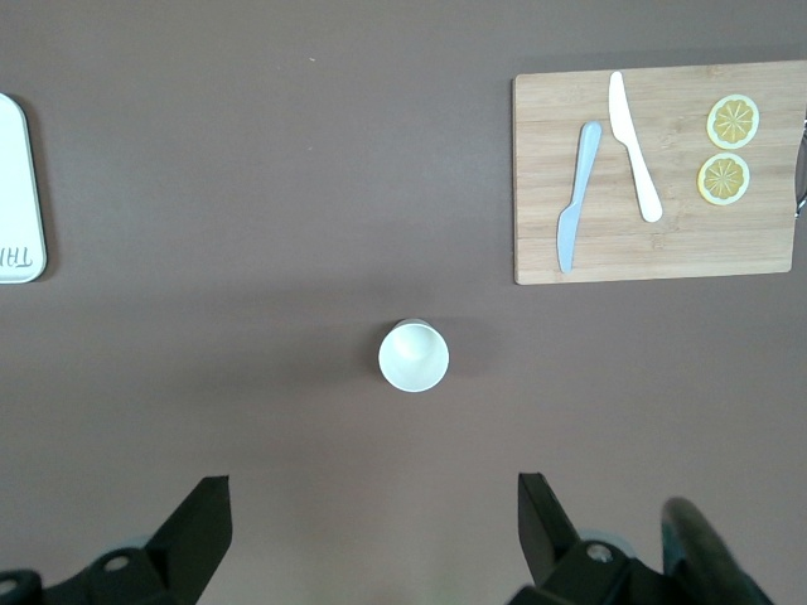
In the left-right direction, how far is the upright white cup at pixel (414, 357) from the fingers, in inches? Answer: right: 1.0
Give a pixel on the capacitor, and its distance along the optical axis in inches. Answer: Not in the image.
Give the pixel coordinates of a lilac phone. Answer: Not in frame.
